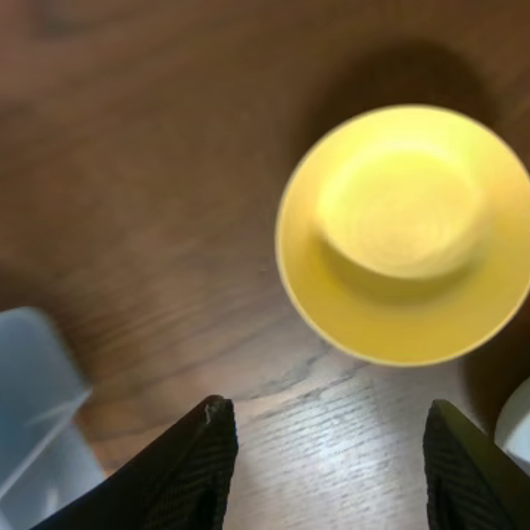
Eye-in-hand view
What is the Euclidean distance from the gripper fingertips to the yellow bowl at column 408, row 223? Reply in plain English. Around 178 mm, I'd say.
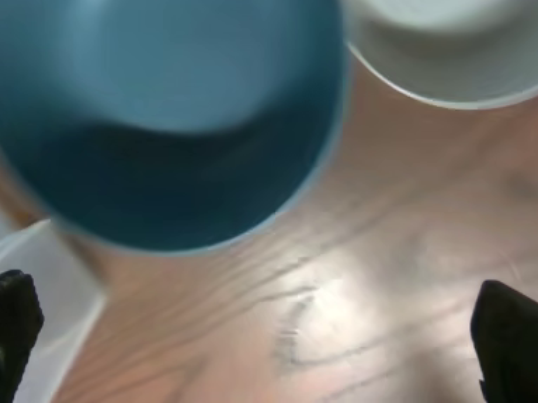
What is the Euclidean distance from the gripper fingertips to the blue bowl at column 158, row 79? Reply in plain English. Around 181 mm, I'd say.
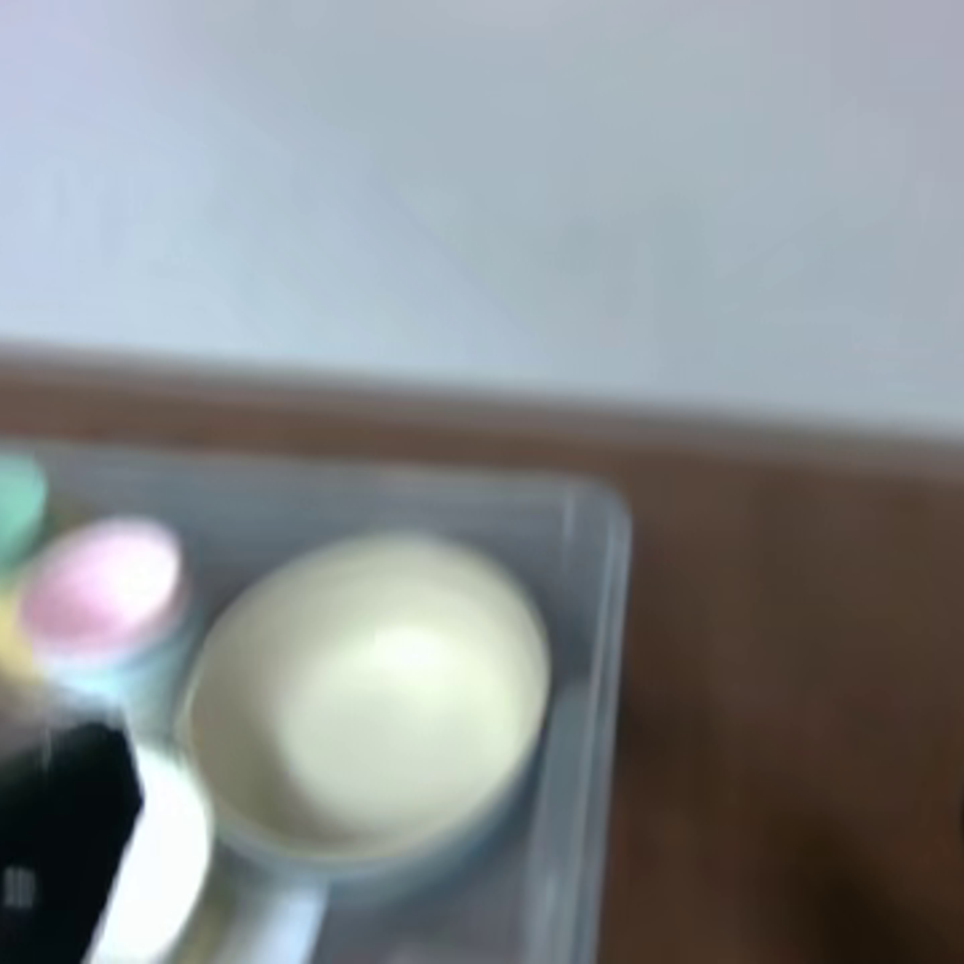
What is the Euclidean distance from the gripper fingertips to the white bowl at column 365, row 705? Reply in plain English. Around 394 mm, I'd say.
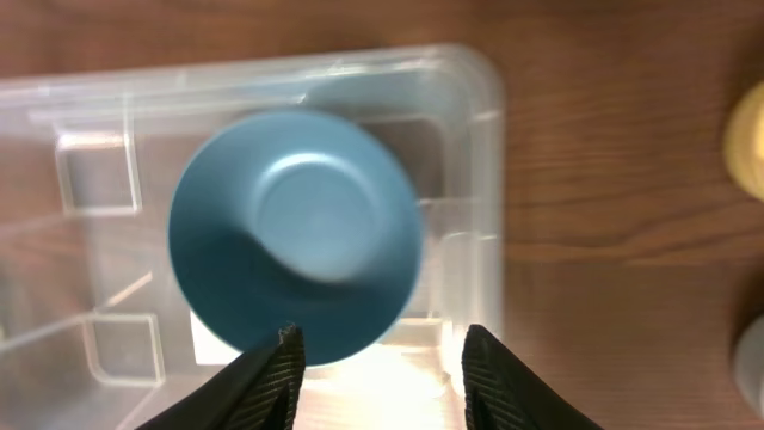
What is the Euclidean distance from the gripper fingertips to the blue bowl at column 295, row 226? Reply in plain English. Around 235 mm, I'd say.
